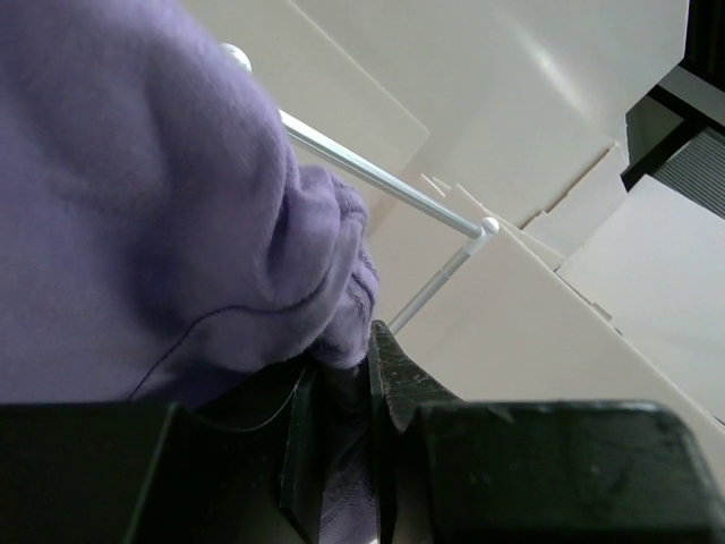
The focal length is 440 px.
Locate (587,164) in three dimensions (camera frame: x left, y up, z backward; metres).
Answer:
(-0.736, 0.377, -1.462)

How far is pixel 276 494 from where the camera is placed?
0.207ft

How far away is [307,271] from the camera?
98 mm

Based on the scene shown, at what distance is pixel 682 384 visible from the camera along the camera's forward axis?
166.0 cm

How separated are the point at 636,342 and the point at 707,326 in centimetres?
24.4

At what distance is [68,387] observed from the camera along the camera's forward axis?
0.101 metres

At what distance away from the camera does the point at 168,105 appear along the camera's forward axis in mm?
87

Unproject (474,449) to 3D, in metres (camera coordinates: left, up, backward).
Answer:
(-0.008, -0.012, -0.031)

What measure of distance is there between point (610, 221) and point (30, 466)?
2169 mm

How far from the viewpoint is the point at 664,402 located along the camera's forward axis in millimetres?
649

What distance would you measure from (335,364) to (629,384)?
2.356 feet

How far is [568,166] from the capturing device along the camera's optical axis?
138.3cm

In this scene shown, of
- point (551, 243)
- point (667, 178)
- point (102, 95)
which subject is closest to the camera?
point (102, 95)

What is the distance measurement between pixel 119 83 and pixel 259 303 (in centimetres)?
5.1

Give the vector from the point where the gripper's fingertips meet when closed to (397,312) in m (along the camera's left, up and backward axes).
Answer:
(-0.071, -0.054, -0.779)

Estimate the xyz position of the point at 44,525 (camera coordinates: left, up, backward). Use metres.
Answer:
(0.021, -0.016, -0.029)

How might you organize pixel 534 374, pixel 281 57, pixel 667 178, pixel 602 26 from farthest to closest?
1. pixel 667 178
2. pixel 602 26
3. pixel 534 374
4. pixel 281 57

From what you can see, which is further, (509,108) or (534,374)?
(509,108)

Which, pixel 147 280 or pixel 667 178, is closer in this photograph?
pixel 147 280

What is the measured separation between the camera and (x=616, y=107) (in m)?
1.272

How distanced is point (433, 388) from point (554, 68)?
43.06 inches

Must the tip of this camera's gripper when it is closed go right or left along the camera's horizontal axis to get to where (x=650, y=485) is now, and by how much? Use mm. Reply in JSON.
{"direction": "right", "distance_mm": 25}

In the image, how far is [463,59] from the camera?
80.9 cm

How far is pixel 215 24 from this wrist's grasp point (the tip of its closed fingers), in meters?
0.533

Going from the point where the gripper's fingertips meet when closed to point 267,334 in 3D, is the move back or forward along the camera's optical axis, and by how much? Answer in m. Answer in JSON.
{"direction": "back", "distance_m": 0.049}

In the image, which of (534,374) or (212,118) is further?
(534,374)

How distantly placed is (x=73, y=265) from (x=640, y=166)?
13.341 feet
